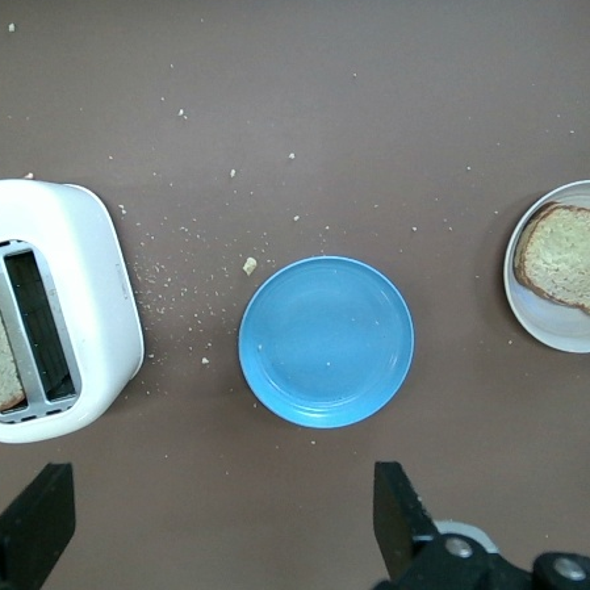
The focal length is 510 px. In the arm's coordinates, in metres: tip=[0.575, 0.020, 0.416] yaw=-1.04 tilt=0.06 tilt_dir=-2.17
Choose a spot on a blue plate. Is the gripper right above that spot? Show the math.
Blue plate: at (327, 330)
Where the gripper would land: (239, 282)
Offset right in the image ≈ 0.100 m
Offset up in the image ≈ -0.056 m
Image right, in the arm's axes = (cos(yaw), sin(yaw)) = (cos(-1.04), sin(-1.04)) = (0.506, -0.862)
Image up, in the arm's axes = (-sin(yaw), cos(yaw)) = (0.862, 0.506)
Move = offset right × image right + offset up × image up = 0.100 × (0.506, -0.862) + (-0.056) × (0.862, 0.506) = (0.002, -0.115) m
Target = tip + move = (0.575, 0.020) + (0.002, -0.115) = (0.577, -0.095) m
Length of the move = √(0.002² + (-0.115)²) = 0.115 m
Lined up (within 0.02 m)? 0.115 ≥ 0.02, so no
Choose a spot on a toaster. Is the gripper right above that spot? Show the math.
Toaster: at (41, 238)
Where the gripper would land: (239, 282)
Offset right in the image ≈ -0.157 m
Offset up in the image ≈ 0.063 m
Image right, in the arm's axes = (cos(yaw), sin(yaw)) = (cos(-1.04), sin(-1.04)) = (0.506, -0.862)
Image up, in the arm's axes = (-sin(yaw), cos(yaw)) = (0.862, 0.506)
Move = offset right × image right + offset up × image up = -0.157 × (0.506, -0.862) + 0.063 × (0.862, 0.506) = (-0.025, 0.167) m
Target = tip + move = (0.575, 0.020) + (-0.025, 0.167) = (0.550, 0.187) m
Length of the move = √((-0.025)² + 0.167²) = 0.169 m
Lined up (within 0.02 m)? 0.169 ≥ 0.02, so no
